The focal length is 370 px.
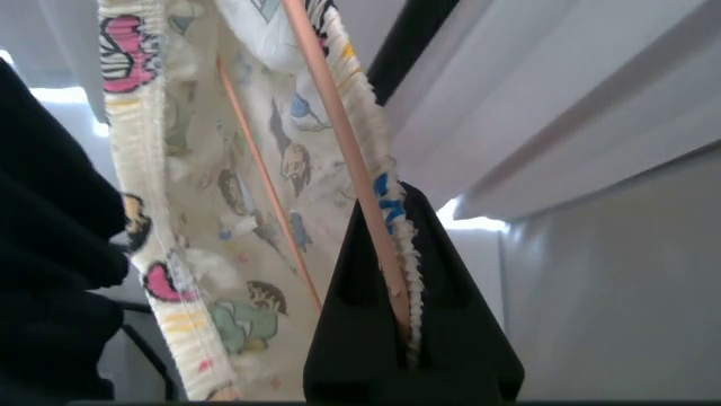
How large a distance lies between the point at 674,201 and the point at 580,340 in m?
0.43

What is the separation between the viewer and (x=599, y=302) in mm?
960

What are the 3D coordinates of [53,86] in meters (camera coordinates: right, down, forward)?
(-0.849, -0.324, 1.004)

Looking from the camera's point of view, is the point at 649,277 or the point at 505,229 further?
the point at 505,229

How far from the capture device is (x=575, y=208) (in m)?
1.09

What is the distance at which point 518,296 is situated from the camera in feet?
3.96

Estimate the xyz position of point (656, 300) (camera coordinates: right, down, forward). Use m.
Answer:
(0.712, 0.234, 0.840)

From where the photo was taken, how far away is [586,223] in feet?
3.42

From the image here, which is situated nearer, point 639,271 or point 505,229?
point 639,271

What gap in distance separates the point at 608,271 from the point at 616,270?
2.3 centimetres

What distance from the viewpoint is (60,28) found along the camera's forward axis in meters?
0.79

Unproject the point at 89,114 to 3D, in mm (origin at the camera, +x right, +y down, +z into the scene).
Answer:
(-757, -248, 1019)

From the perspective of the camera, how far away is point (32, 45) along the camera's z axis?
2.915 feet

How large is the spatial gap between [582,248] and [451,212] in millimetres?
405

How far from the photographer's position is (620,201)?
0.97 m

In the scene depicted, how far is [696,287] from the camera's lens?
77.6 centimetres

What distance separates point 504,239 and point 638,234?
44.3cm

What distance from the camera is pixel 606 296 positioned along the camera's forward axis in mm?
946

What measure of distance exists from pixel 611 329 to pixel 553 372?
22.1 centimetres

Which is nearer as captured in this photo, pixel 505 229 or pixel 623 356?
pixel 623 356

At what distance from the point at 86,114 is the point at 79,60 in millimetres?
198
